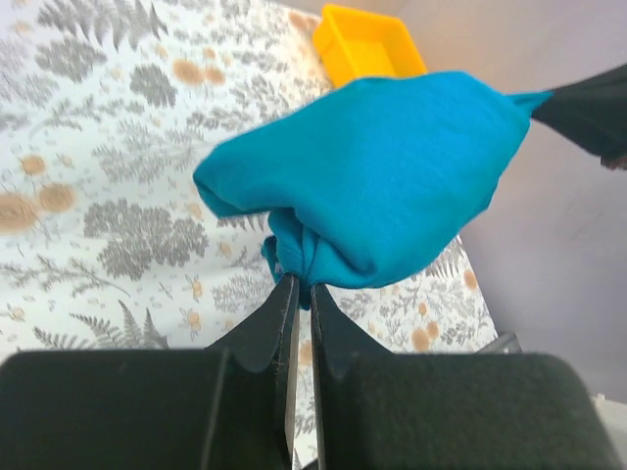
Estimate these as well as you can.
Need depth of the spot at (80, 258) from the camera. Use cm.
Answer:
about 37.3 centimetres
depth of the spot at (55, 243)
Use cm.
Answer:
about 36.4 centimetres
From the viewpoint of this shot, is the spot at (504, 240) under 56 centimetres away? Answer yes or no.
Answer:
no
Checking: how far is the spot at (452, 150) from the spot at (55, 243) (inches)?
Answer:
about 14.2 inches
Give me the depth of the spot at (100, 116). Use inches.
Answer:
about 16.9 inches
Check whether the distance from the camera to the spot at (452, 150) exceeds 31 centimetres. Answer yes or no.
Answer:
no
